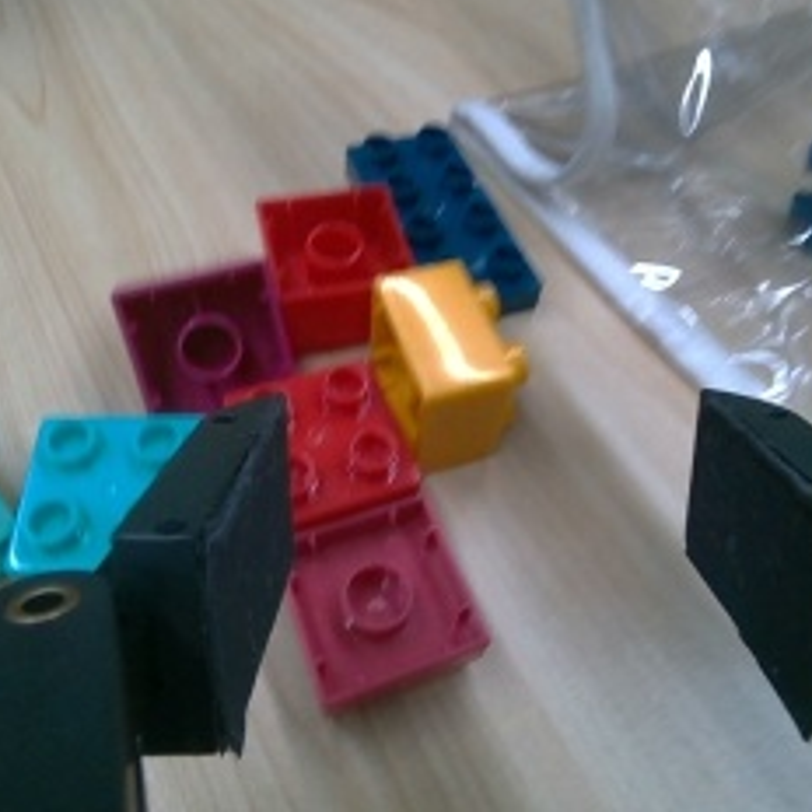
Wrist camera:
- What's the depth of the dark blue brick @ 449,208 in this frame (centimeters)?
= 20.0
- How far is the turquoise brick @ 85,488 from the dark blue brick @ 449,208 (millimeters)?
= 113
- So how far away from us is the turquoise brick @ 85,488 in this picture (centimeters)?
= 14.0
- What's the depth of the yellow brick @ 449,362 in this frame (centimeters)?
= 14.7
